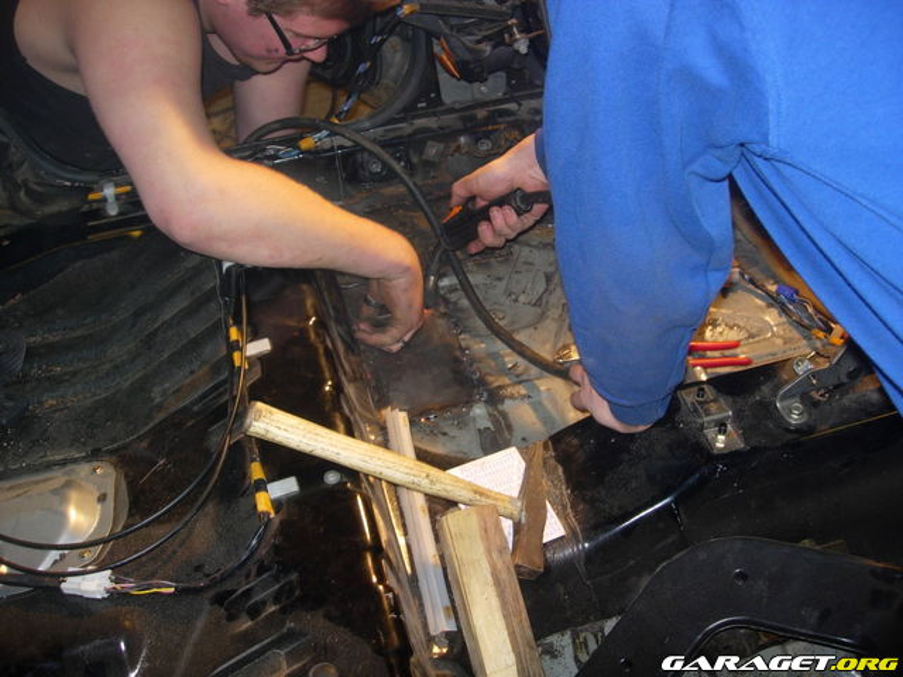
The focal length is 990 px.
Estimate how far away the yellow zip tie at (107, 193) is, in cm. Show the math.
Edge pixels: (87, 195), (132, 189)
True size ≈ 6.0 cm
Size in the image = √((132 - 87)² + (195 - 189)²) = 45 px
Depth = focal length · true size / size in the image = 990 · 6.0 / 45 = 132.0 cm
